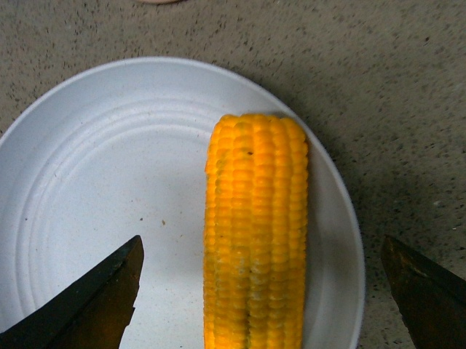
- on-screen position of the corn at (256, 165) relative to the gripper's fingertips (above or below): above
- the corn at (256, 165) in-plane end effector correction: 0.001 metres to the right; 0.015 metres up
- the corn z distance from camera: 0.117 metres
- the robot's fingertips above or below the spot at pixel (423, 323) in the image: above
